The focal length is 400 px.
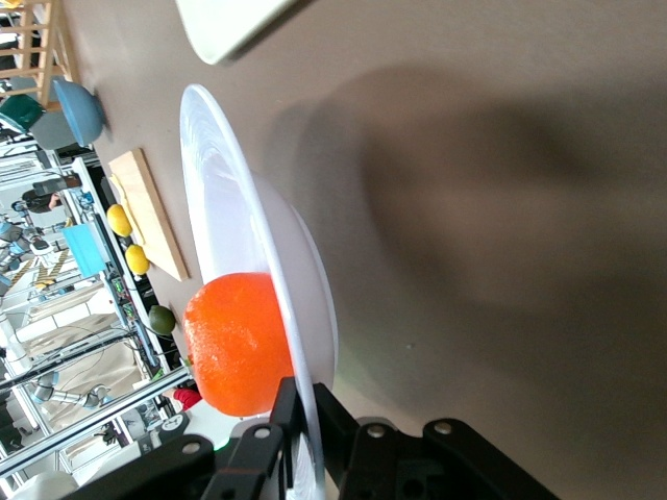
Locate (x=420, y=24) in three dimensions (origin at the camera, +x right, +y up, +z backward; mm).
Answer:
(35, 93, -164)

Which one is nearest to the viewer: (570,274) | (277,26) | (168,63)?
(570,274)

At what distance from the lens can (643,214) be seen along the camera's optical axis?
0.125 m

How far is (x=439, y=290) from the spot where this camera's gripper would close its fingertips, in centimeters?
8.9

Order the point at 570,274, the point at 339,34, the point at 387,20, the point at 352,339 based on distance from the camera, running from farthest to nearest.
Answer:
1. the point at 352,339
2. the point at 339,34
3. the point at 387,20
4. the point at 570,274

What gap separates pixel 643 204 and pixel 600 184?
14 millimetres

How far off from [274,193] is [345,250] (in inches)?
4.19

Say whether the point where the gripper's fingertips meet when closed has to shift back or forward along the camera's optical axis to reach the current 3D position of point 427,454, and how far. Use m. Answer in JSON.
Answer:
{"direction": "back", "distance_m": 0.058}

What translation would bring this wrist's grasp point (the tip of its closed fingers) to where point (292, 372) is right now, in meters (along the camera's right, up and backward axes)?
(-0.008, 0.007, -0.014)

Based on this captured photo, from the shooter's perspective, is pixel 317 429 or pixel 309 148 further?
pixel 309 148

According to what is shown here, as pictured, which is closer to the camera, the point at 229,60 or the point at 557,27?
the point at 557,27

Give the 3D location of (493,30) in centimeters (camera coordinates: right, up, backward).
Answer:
(5.6, 7.8, -14.2)

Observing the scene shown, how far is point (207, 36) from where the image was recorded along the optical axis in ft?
0.988

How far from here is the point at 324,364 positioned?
0.158 meters

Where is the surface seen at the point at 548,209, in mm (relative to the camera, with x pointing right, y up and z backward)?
(79, 16, -150)

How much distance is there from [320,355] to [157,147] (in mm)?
515

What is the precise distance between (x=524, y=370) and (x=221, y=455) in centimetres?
14.0

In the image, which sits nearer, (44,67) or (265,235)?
(265,235)

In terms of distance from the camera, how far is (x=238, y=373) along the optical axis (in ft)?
0.576

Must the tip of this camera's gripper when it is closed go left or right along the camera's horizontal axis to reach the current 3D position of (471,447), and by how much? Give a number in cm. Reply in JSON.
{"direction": "right", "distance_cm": 4.5}

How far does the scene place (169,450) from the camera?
0.354ft

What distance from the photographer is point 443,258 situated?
20.1cm

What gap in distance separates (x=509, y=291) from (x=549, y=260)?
2.6 centimetres

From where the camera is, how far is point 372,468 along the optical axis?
0.311 ft

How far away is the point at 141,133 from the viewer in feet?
2.021

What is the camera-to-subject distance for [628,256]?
0.437 feet

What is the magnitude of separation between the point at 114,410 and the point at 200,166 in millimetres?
1385
